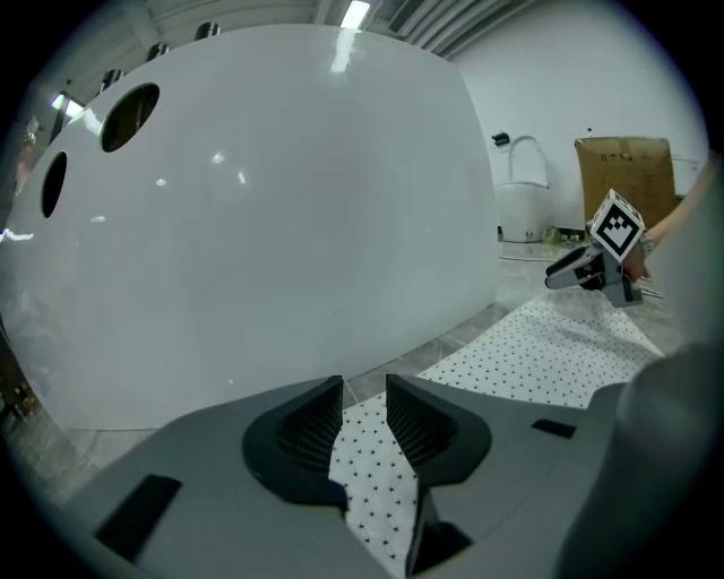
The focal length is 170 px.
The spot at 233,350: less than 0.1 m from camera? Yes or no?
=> No
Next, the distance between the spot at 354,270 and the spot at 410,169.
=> Somewhere around 0.160 m.
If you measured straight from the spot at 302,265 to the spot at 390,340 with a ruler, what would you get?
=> Estimated: 0.166 m.
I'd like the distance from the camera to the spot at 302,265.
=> About 0.179 m from the camera.
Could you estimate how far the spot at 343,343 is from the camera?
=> It's roughly 0.221 m from the lens.
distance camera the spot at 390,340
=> Looks like 0.251 m.
